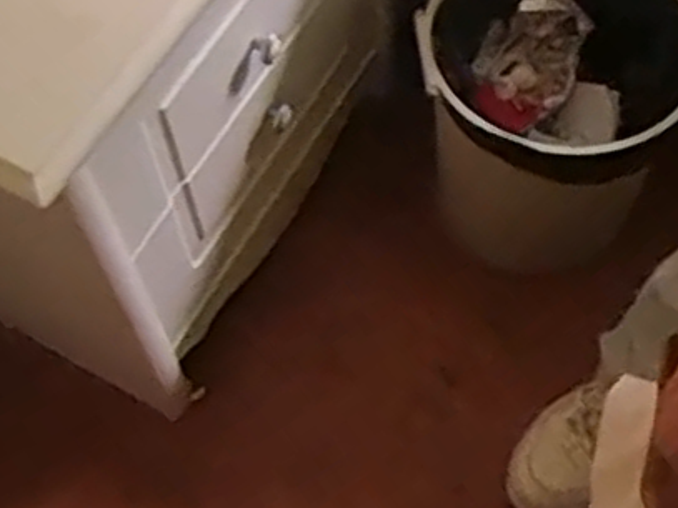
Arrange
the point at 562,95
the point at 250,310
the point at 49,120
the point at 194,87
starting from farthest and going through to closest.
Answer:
1. the point at 250,310
2. the point at 562,95
3. the point at 194,87
4. the point at 49,120

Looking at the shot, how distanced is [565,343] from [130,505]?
461 mm

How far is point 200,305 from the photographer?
1055 millimetres

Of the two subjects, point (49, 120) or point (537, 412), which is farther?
point (537, 412)

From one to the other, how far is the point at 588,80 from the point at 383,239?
27.3 centimetres

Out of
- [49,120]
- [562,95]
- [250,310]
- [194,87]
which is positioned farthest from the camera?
[250,310]

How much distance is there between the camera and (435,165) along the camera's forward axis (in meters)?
1.16

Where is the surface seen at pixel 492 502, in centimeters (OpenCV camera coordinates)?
(14.8, 23.9, 105.5)

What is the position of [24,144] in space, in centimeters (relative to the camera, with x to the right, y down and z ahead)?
(-19.2, -6.7, 65.3)

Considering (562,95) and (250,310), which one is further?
(250,310)

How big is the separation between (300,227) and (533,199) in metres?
0.25

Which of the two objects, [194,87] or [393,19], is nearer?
[194,87]

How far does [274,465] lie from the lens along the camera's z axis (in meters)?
1.09

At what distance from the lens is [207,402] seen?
1.11 meters

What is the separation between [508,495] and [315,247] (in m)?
0.32

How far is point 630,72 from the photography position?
3.359 ft

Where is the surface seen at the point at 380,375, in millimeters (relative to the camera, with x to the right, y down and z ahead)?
(43, 125, 1119)

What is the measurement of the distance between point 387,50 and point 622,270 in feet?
1.09

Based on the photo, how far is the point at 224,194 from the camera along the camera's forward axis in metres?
0.99

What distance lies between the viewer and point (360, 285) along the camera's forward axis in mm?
1145

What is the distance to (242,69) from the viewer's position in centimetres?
89.6

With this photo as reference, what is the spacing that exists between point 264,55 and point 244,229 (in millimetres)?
211

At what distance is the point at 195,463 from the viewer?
3.576 feet
